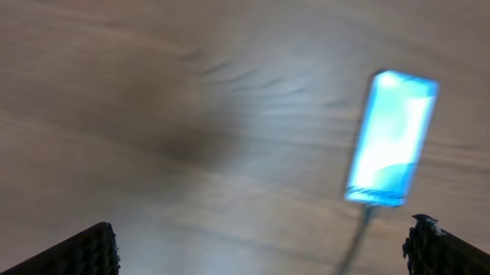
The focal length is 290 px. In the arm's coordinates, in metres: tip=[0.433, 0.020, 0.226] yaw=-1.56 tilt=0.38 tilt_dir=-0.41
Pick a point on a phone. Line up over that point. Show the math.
Phone: pixel (404, 93)
Going straight down, the gripper lands at: (219, 145)
Error right in the picture ≈ 0.212 m
Error up in the picture ≈ 0.062 m
Picture right, in the arm's axes = (cos(yaw), sin(yaw)) = (cos(-1.56), sin(-1.56)) = (0.011, -1.000)
Picture up, in the arm's axes = (-sin(yaw), cos(yaw)) = (1.000, 0.011)
Move = error right · picture right + error up · picture up = 0.212 · (0.011, -1.000) + 0.062 · (1.000, 0.011) = (0.064, -0.211) m
New position = tip + move = (0.433, 0.020) + (0.064, -0.211) = (0.497, -0.191) m
Distance to move = √(0.064² + (-0.211)²) = 0.220 m
Lined up already (within 0.02 m)? 0.220 ≥ 0.02, so no
